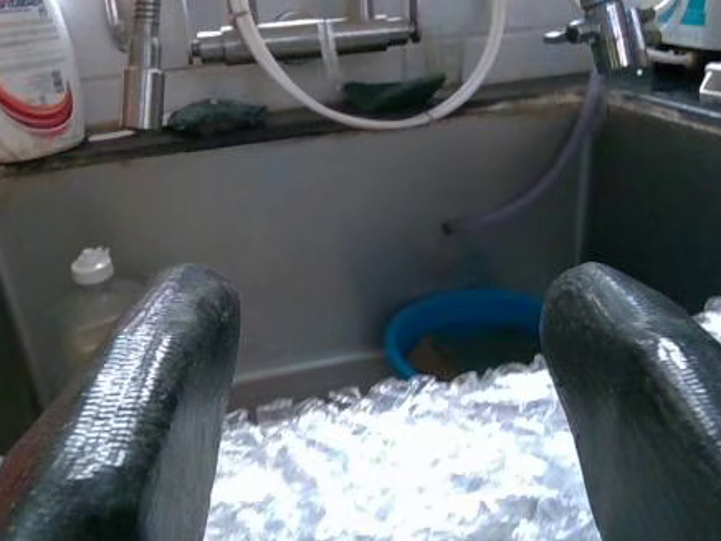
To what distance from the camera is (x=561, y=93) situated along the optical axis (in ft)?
1.861

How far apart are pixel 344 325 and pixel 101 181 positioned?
0.780ft

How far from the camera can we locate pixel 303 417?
14.3cm

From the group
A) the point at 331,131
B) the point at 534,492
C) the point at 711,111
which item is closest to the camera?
the point at 534,492

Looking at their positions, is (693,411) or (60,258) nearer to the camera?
(693,411)

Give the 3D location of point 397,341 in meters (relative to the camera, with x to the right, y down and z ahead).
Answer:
(0.030, 0.059, 0.551)

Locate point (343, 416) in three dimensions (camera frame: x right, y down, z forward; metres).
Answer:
(-0.004, 0.031, 0.143)

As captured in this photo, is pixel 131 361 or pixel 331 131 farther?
pixel 331 131

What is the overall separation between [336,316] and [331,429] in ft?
1.476

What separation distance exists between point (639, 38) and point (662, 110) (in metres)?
0.101

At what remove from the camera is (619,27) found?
1.298 ft

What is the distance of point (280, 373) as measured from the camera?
1.920 ft

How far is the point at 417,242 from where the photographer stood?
1.907 ft

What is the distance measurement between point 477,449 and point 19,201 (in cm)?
46.1

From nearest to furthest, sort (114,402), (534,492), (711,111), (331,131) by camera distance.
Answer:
(114,402), (534,492), (711,111), (331,131)

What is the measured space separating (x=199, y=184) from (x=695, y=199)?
0.366 metres

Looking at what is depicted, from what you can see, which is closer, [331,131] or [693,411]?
[693,411]

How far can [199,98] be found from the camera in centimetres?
54.0

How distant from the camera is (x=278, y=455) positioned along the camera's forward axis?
0.134m

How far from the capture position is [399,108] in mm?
535

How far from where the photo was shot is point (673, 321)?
78 mm

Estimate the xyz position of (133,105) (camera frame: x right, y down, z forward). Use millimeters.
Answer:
(-124, -90, 354)
